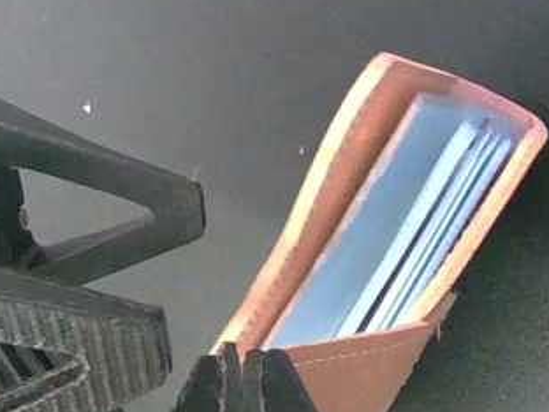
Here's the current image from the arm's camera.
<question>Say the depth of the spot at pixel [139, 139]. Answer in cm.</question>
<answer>It's 32.2 cm away.</answer>
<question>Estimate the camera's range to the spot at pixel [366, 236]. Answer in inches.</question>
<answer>Looks like 6.3 in.</answer>
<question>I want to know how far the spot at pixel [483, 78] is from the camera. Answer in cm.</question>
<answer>Approximately 20.3 cm.</answer>
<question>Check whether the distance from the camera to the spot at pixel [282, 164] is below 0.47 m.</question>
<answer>Yes</answer>
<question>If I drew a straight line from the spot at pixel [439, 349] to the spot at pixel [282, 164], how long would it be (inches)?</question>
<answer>Just about 3.4 in.</answer>
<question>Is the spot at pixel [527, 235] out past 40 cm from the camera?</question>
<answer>No</answer>
